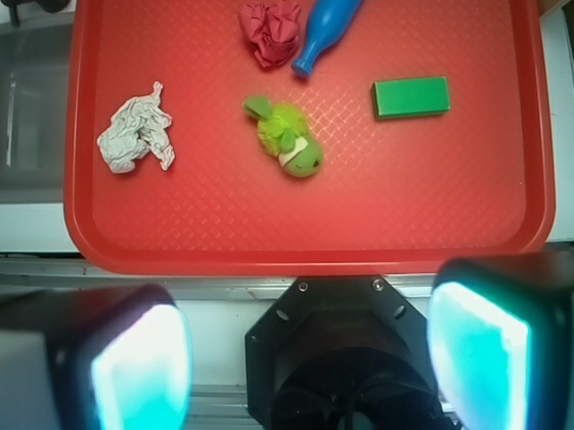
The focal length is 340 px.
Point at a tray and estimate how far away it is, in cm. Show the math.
Position in the image: (512, 195)
Opposite edges: (68, 106), (546, 106)
Size in pixels = 546 − 68 = 478 px
Real size ≈ 41.2 cm
Distance = focal length × real size / size in pixels = 340 × 41.2 / 478 = 29.3 cm
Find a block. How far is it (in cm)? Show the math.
Position in the image: (409, 96)
Opposite edges: (375, 100), (448, 94)
Size in pixels = √((448 − 375)² + (100 − 94)²) = 73 px
Real size ≈ 6.1 cm
Distance = focal length × real size / size in pixels = 340 × 6.1 / 73 = 28.4 cm
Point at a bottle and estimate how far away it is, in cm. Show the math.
Position in the image: (332, 13)
Opposite edges: (314, 6), (348, 25)
Size in pixels = √((348 − 314)² + (25 − 6)²) = 39 px
Real size ≈ 3.2 cm
Distance = focal length × real size / size in pixels = 340 × 3.2 / 39 = 27.9 cm
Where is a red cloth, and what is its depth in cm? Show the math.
Position in the image: (269, 31)
Opposite edges: (267, 4), (280, 66)
Size in pixels = √((280 − 267)² + (66 − 4)²) = 63 px
Real size ≈ 4.9 cm
Distance = focal length × real size / size in pixels = 340 × 4.9 / 63 = 26.4 cm
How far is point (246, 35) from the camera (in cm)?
26.7
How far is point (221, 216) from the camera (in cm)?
28.4
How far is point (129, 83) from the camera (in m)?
0.288
